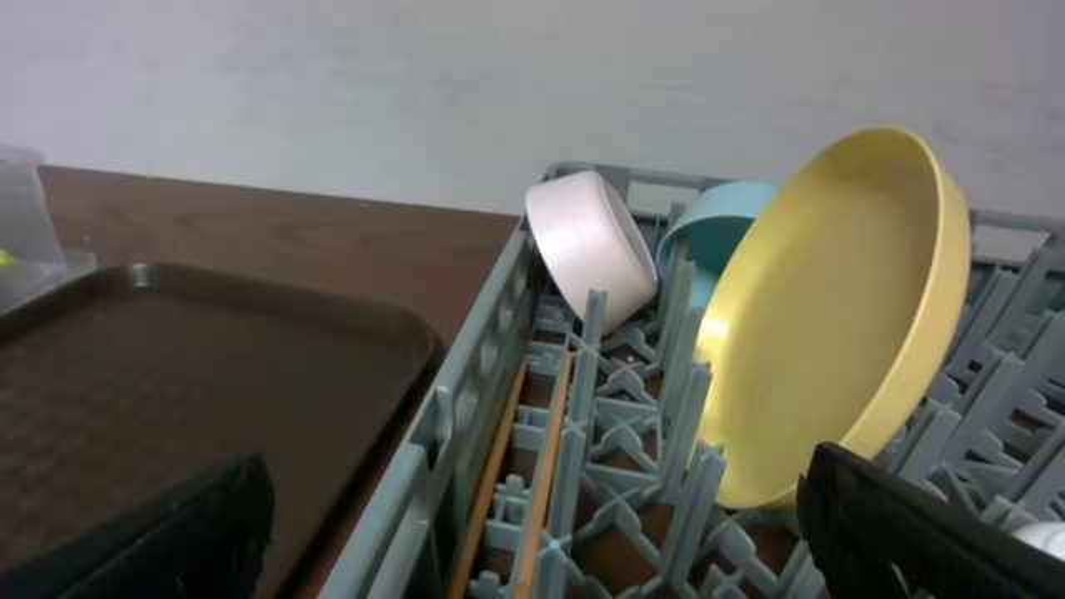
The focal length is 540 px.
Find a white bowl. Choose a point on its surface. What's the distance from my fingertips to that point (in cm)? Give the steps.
Where the fingertips would meet: at (526, 495), depth: about 9.5 cm
White bowl: at (589, 240), depth: about 34.5 cm
Forward = object depth - fingertip depth = 34.5 - 9.5 = 25.0 cm
Right of the fingertips: about 4.0 cm
Down from the fingertips: about -7.1 cm
Distance = sqrt(forward^2 + right^2 + down^2) = sqrt(25.0^2 + 4.0^2 + (-7.1)^2) = 26.3 cm
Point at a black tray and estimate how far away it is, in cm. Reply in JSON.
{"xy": [178, 366], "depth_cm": 36.1}
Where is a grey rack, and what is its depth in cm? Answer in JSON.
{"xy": [974, 448], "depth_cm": 32.7}
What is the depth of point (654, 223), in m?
0.487
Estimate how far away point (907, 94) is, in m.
0.501
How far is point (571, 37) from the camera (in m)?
0.516
